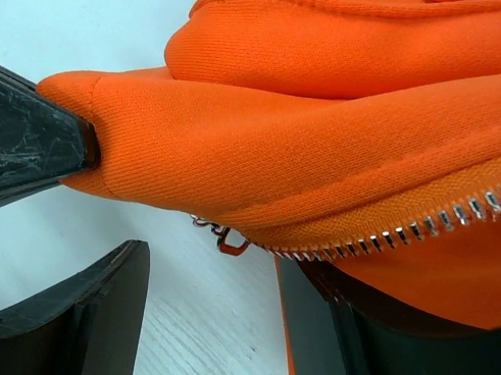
What's the left-right separation from the fingertips to the zipper at 474,210?
It comes to 0.05 meters right.

From this vantage point, how far off is the zipper at 474,210?
The camera is 0.08 meters from the zipper at 474,210.

